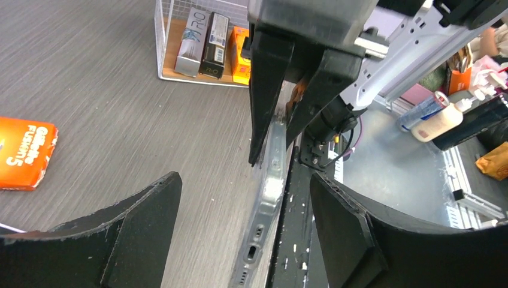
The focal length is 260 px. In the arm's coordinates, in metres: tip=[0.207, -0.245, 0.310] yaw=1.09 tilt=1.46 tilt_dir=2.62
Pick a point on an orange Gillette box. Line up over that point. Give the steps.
Orange Gillette box: at (27, 136)
Going straight down, the gripper lands at: (248, 176)
Gap right in the image ~ -0.244 m
Gap up in the image ~ 0.147 m
Image right, in the arm's axes = (cos(yaw), sin(yaw)) = (cos(1.09), sin(1.09)) = (0.462, 0.887)
Image up, in the arm's axes = (-sin(yaw), cos(yaw)) = (-0.887, 0.462)
Move = gap right * image right + gap up * image up = -0.244 * (0.462, 0.887) + 0.147 * (-0.887, 0.462) = (-0.243, -0.149) m
Target = tip + move = (0.207, -0.245) + (-0.243, -0.149) = (-0.036, -0.394) m
Length of the move = sqrt((-0.243)**2 + (-0.149)**2) = 0.285 m
Lined up to begin with (within 0.02 m)? 0.285 >= 0.02, so no
